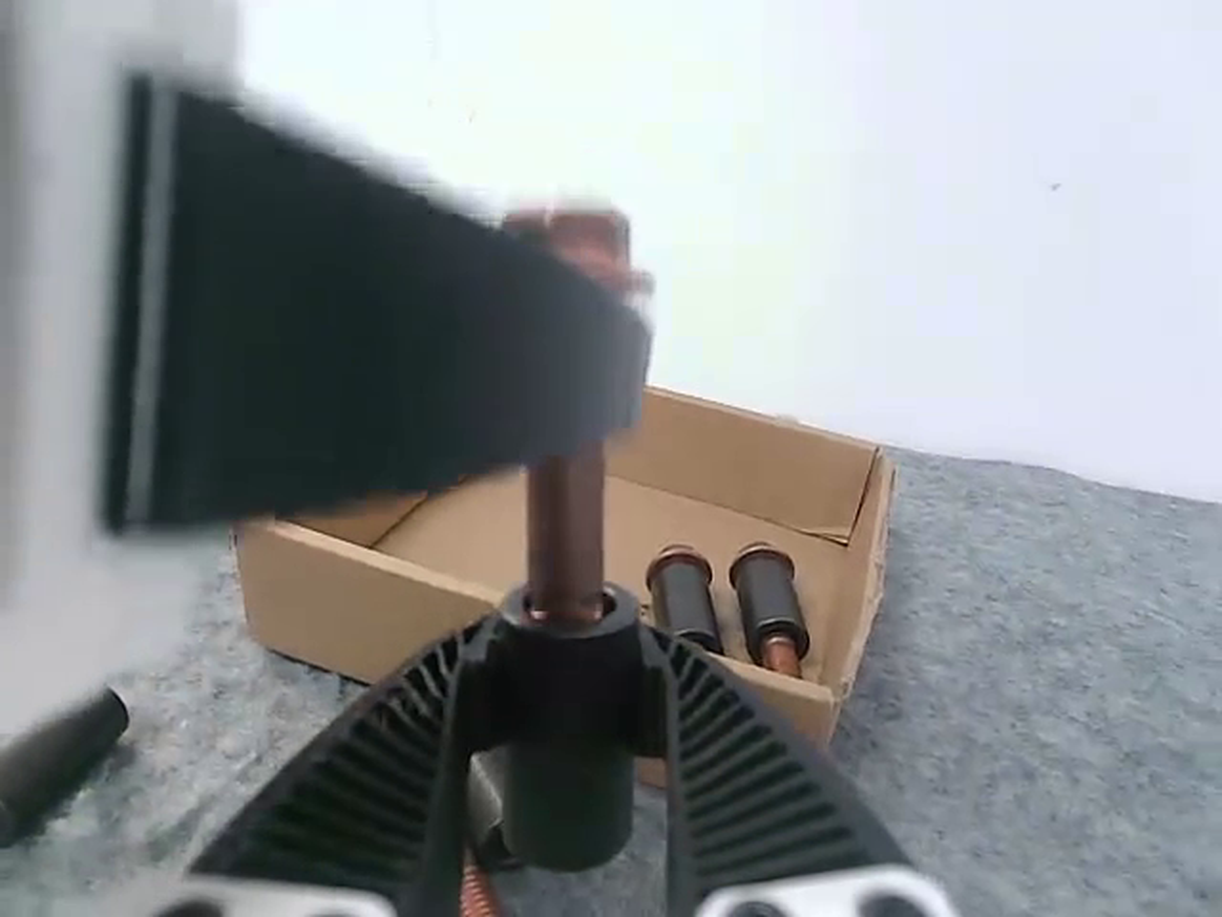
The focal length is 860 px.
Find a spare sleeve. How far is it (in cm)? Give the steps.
Location: (56, 755)
Edges: (26, 734), (76, 789)
Size in the image = √((76 - 26)² + (789 - 734)²) = 74 px
Real size ≈ 1.6 cm
Distance from the camera = focal length · real size / size in the image = 860 · 1.6 / 74 = 18.6 cm
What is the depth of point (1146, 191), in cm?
34.8
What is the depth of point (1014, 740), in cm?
23.8
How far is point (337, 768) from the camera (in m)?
0.088
